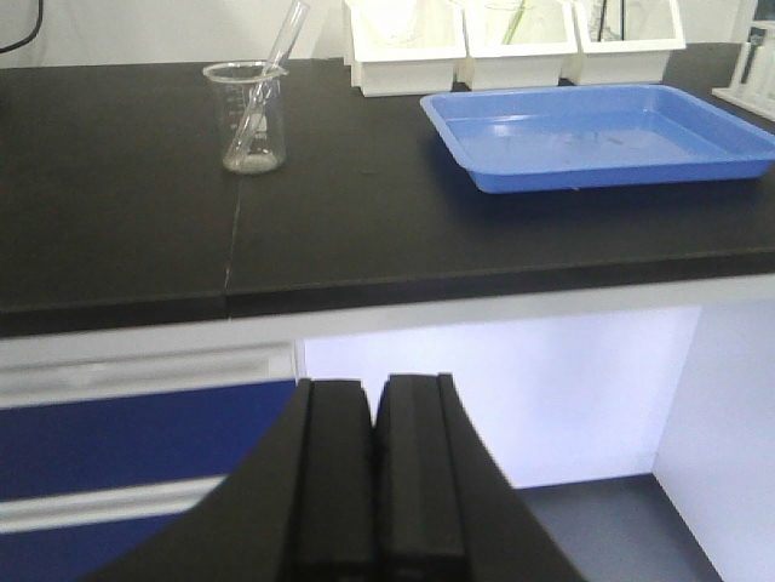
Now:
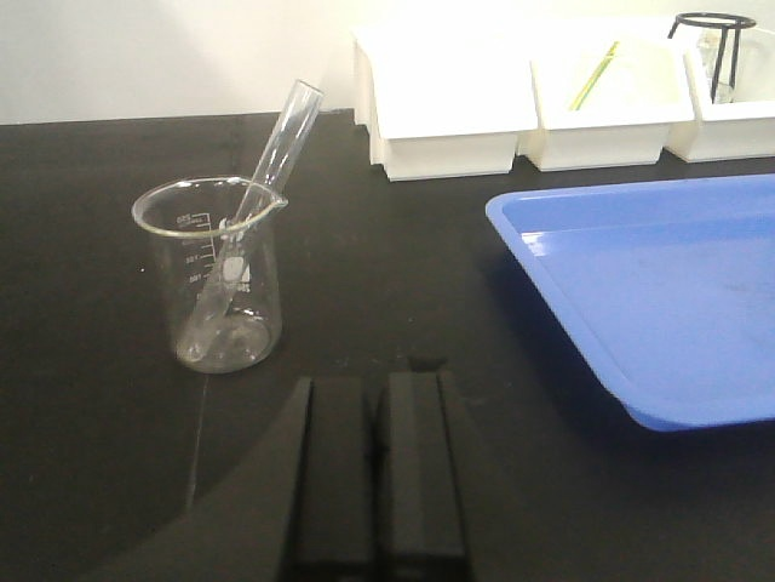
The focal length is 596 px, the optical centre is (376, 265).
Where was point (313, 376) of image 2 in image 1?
[303, 176]
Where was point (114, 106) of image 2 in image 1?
[164, 53]
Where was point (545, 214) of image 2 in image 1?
[461, 106]
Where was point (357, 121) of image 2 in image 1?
[345, 63]
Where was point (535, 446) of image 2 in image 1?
[423, 199]
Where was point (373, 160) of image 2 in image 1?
[353, 83]
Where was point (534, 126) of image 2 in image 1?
[464, 55]
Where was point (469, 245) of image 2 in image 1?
[410, 126]
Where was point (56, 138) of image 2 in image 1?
[124, 74]
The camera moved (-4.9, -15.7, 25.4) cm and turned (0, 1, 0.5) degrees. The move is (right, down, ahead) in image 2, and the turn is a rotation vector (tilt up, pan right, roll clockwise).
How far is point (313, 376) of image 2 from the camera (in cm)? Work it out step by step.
Same point in image 1: (303, 176)
Lens distortion: small
With the camera's turn undone = (303, 176) rotated by (0, -1, -0.5) degrees = (292, 176)
Parallax in y = 176 - 376 = -200 px
Pixels from centre = 176 - 265 = -89 px
Depth = (focal length * move down - pixels from centre * move ahead) / parallax = (596 * (-15.7) - (-89) * 25.4) / (-200) = (-9357.2 - (-2260.6)) / (-200) = -7096.6 / (-200) = 35.5 cm
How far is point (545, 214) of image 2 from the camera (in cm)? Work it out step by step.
Same point in image 1: (461, 106)
Lens distortion: small
With the camera's turn undone = (461, 106) rotated by (0, -1, -0.5) degrees = (449, 106)
Parallax in y = 106 - 214 = -108 px
Pixels from centre = 106 - 265 = -159 px
Depth = (focal length * move down - pixels from centre * move ahead) / parallax = (596 * (-15.7) - (-159) * 25.4) / (-108) = (-9357.2 - (-4038.6)) / (-108) = -5318.6 / (-108) = 49.2 cm
